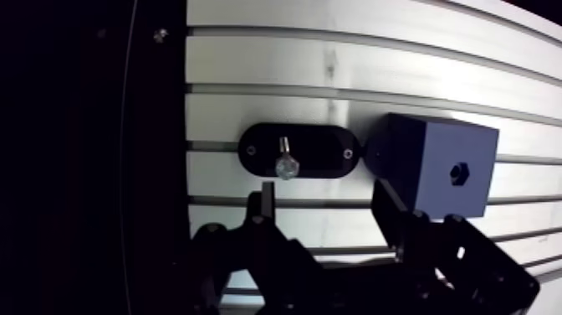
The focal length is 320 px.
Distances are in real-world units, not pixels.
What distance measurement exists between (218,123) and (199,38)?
7.5 centimetres

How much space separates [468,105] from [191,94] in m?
0.269

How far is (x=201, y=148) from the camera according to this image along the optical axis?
0.921 ft

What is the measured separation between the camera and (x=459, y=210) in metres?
0.220

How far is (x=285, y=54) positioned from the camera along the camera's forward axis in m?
0.258

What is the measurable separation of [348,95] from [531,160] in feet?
0.840

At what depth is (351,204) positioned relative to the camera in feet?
0.969

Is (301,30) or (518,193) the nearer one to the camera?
(301,30)

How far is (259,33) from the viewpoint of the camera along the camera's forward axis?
259 mm

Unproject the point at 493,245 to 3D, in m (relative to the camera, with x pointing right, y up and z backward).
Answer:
(0.094, -0.035, -0.106)

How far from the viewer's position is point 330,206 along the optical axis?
294mm

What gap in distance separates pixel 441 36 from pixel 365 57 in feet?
0.274

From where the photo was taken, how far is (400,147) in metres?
0.246

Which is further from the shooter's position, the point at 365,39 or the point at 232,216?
the point at 232,216

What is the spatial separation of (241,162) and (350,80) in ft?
0.383

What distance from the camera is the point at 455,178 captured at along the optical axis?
0.220 metres

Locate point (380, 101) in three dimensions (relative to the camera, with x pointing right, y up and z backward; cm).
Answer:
(9.9, 5.3, -27.2)

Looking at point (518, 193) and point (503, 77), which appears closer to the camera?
point (503, 77)

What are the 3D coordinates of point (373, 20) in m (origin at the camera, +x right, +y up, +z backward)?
(0.092, 0.123, -0.252)

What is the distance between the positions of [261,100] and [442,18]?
193 mm

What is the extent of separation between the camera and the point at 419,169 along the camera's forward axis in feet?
0.698
